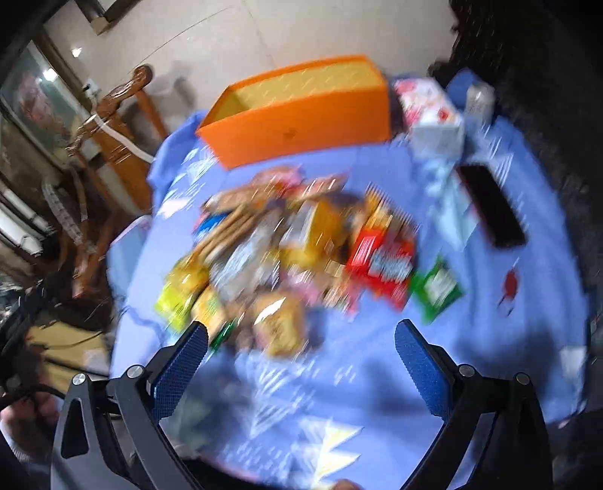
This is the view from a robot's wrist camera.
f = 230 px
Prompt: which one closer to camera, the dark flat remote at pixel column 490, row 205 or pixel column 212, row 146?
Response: the dark flat remote at pixel column 490, row 205

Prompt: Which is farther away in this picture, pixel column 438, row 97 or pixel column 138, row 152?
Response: pixel column 138, row 152

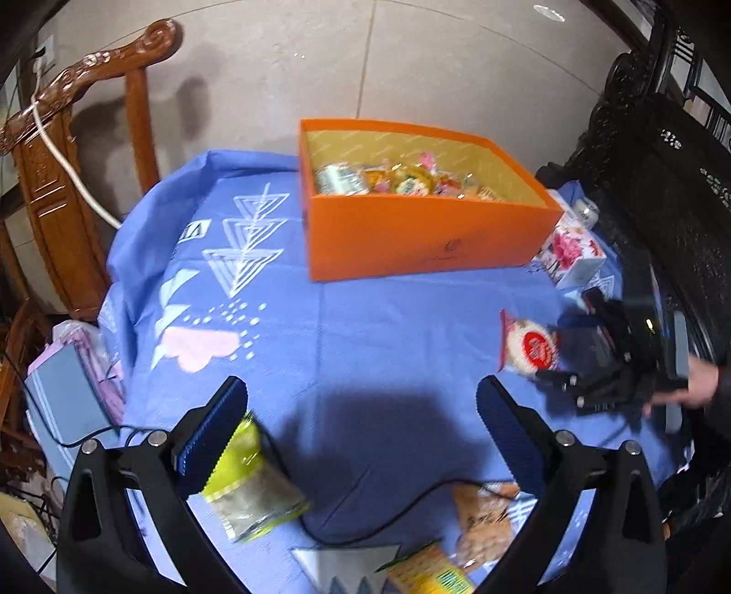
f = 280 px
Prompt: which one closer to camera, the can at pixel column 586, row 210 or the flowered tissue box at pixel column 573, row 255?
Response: the flowered tissue box

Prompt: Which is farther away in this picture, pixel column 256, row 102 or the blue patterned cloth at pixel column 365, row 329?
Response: pixel column 256, row 102

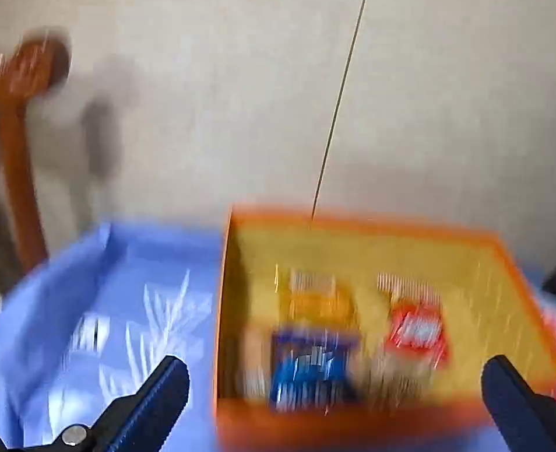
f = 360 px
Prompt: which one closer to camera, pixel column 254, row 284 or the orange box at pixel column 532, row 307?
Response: the orange box at pixel column 532, row 307

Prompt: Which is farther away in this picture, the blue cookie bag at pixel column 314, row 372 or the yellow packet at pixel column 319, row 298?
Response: the yellow packet

